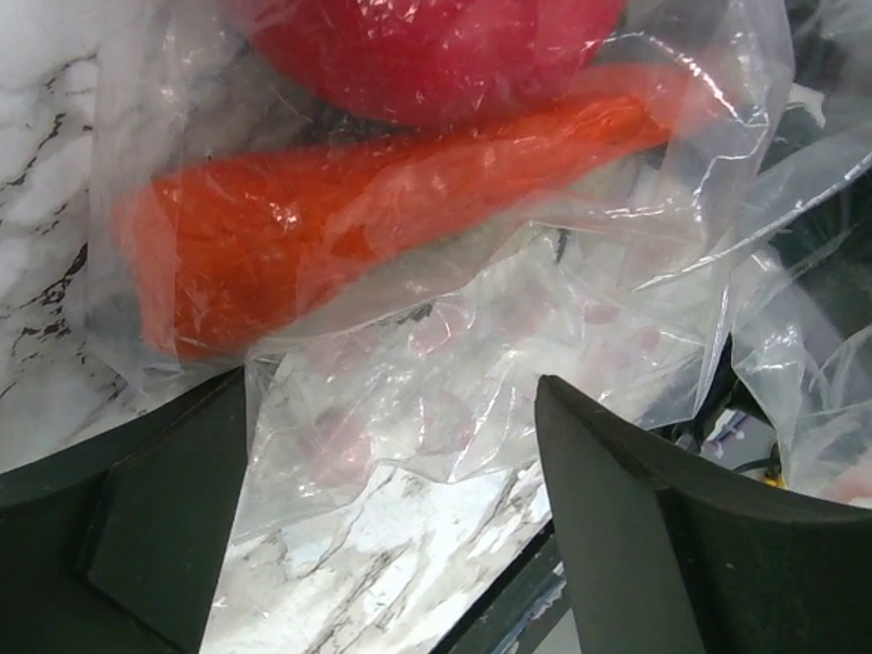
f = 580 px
How far forward of the tool tip is the orange plastic carrot, along the tool axis?
=> 6 mm
How far forward of the tool tip is the round red plastic tomato, along the tool axis?
Options: 19 mm | 35 mm
=> 35 mm
How should I move, left or right, to get my gripper in line with the orange plastic carrot?
Options: left | right
=> left
